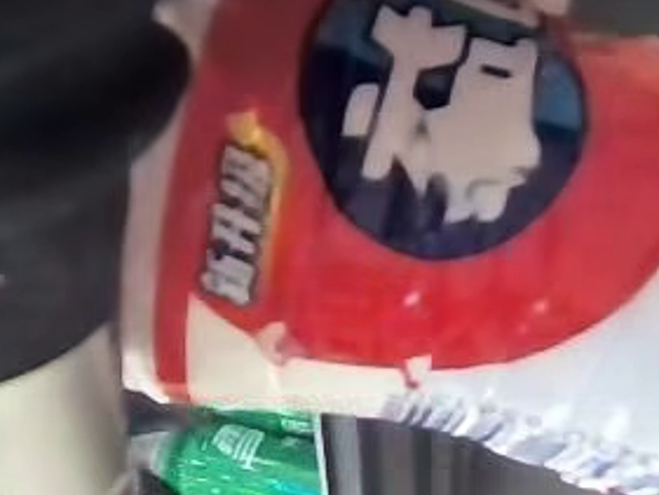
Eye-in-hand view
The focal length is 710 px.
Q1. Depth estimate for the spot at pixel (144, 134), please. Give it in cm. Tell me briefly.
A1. Close to 6.2 cm.

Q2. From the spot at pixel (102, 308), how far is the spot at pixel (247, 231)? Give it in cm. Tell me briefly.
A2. About 1.7 cm.

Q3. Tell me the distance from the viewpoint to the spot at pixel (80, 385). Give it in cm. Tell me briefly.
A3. Estimated at 7.1 cm.

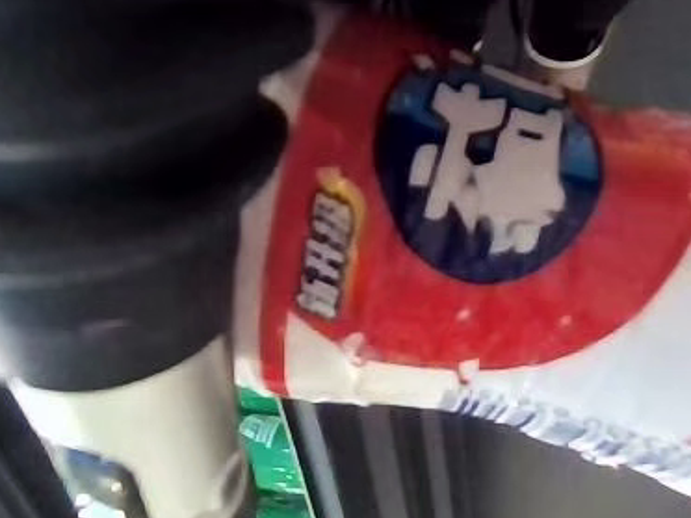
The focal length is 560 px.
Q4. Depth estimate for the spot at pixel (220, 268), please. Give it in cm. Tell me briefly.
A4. Close to 6.8 cm.

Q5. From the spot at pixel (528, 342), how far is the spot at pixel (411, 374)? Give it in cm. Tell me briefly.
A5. About 1.7 cm.

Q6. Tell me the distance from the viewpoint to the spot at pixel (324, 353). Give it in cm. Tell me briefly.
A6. Estimated at 7.9 cm.

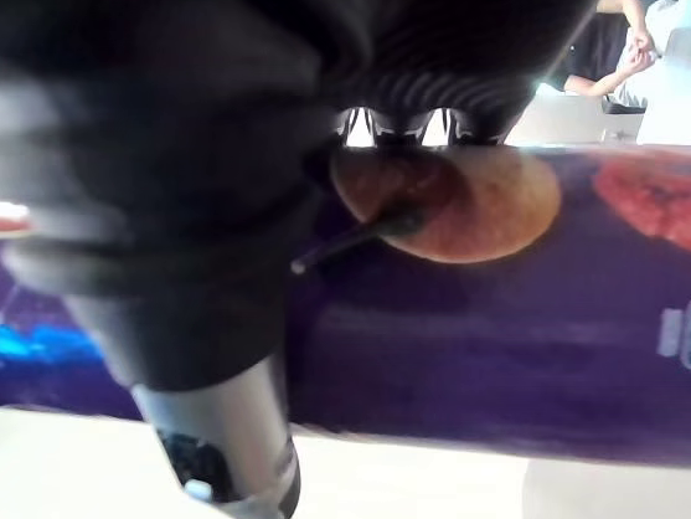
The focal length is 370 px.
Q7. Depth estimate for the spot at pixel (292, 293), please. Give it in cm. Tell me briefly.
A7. Close to 7.8 cm.

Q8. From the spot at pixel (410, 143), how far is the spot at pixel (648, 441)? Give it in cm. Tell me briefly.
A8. About 8.0 cm.

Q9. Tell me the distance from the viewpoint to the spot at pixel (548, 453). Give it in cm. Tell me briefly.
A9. Estimated at 7.8 cm.

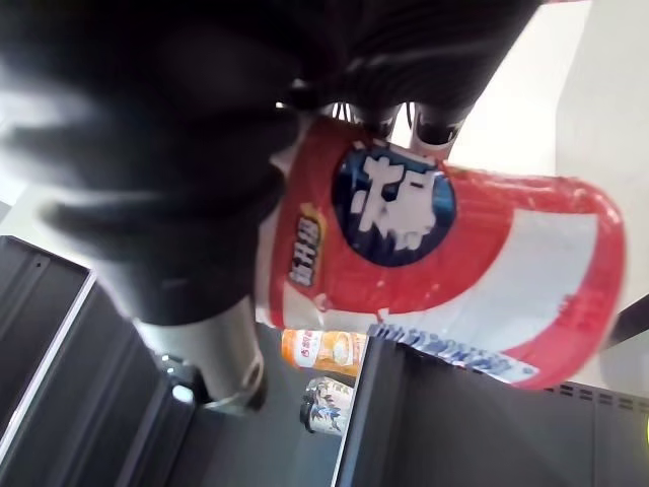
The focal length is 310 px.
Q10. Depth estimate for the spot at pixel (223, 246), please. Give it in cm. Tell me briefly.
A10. Close to 6.0 cm.

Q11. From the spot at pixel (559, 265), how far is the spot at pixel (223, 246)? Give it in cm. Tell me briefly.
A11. About 8.2 cm.

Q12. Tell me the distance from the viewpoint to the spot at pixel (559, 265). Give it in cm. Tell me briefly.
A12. Estimated at 7.7 cm.

